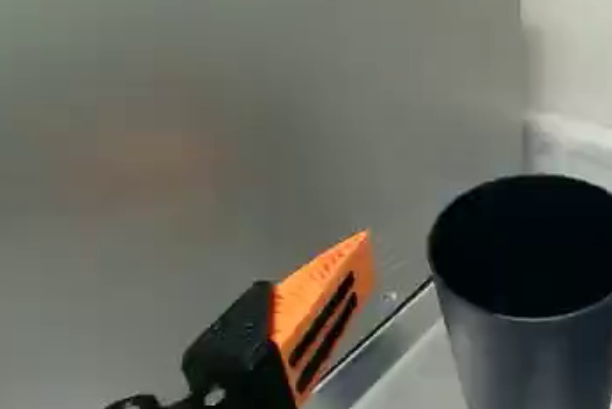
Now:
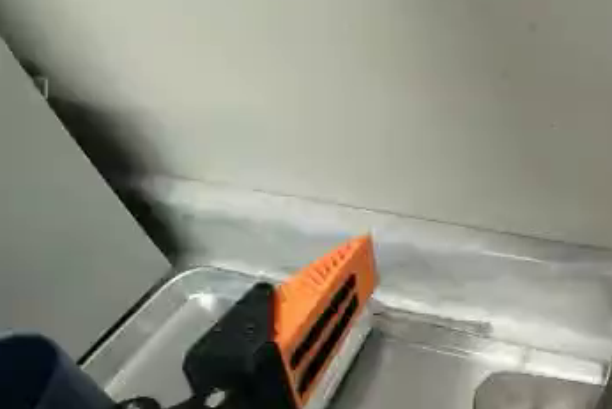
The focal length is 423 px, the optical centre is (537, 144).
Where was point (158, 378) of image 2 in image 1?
hidden
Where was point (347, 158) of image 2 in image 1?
out of view
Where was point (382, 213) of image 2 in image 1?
out of view
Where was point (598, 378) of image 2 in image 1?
out of view
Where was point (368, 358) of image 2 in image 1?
out of view
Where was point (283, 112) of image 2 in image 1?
out of view
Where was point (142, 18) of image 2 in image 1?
out of view
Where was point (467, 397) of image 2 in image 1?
out of view
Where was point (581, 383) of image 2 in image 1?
out of view
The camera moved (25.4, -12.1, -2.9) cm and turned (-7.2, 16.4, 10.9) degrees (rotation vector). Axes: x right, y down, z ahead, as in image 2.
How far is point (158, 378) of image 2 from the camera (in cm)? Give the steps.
Same point in image 1: hidden, so can't triangulate
Depth by eye ≈ 39.0 cm
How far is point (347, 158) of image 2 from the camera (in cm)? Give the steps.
Same point in image 1: out of view, so can't triangulate
Depth by eye ≈ 38.7 cm
